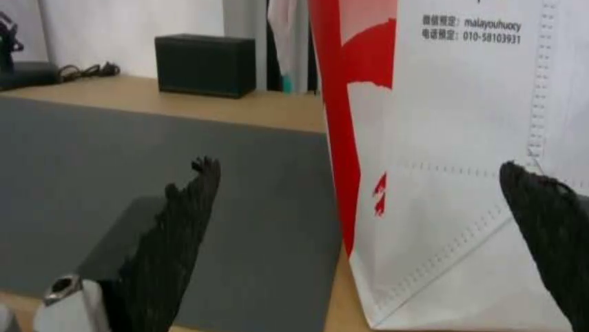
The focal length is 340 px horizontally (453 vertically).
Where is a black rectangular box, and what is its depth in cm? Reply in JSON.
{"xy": [203, 65], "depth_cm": 77.1}
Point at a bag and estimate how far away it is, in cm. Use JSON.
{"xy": [481, 45], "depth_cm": 19.8}
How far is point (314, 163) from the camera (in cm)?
49.3
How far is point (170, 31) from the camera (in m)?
0.894
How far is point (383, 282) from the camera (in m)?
0.242
